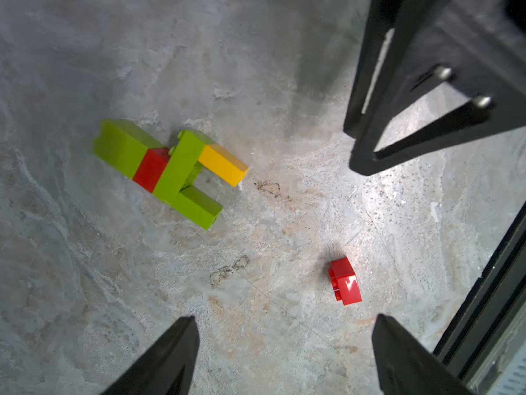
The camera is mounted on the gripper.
Coming at the small yellow block located at (x=216, y=158) from the side nearest the gripper: is that from the right or left in the image? Answer: right
Annotating this image, I draw a line starting at the gripper and ending at the red lego brick located at (x=157, y=157). Does it head left or right? Answer: left
